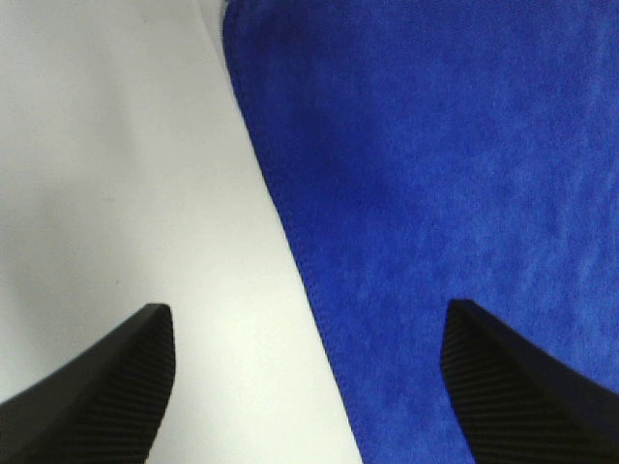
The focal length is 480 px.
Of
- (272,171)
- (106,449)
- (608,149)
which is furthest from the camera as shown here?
(608,149)

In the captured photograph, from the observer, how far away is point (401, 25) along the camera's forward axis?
202mm

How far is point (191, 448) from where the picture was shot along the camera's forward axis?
20.0 centimetres

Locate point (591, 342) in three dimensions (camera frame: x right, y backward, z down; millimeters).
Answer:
(162, -276, 76)

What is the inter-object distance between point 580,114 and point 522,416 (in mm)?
207

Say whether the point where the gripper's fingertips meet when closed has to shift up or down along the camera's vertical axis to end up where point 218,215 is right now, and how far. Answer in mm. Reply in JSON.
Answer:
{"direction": "up", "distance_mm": 30}

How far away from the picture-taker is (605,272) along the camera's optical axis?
0.270 metres

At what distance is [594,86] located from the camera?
0.244m

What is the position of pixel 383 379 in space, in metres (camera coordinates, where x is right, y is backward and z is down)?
(0.036, -0.230, 0.081)

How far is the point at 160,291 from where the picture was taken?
7.31 inches

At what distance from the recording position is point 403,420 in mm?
238

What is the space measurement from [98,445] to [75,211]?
0.110 m

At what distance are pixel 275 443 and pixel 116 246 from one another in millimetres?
113

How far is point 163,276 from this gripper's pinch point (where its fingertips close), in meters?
0.085

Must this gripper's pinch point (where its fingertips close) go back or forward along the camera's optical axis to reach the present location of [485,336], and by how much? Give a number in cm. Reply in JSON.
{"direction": "back", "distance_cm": 2.3}

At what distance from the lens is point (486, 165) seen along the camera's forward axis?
0.230 metres

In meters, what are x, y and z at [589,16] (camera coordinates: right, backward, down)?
(0.138, -0.236, -0.095)

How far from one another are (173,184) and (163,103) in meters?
0.030

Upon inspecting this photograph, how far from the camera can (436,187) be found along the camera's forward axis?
0.728 feet

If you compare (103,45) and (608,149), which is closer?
(103,45)

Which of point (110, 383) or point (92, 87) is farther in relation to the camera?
point (92, 87)

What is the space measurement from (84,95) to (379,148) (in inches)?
4.60

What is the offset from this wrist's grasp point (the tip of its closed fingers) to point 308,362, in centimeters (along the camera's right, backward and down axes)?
(0.0, -9.3, 3.6)

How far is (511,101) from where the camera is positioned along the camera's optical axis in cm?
22.8

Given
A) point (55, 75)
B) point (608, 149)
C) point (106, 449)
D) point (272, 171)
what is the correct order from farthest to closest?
point (608, 149) → point (272, 171) → point (55, 75) → point (106, 449)

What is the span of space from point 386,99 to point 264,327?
11.1 cm

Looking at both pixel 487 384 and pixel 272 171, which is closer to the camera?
pixel 487 384
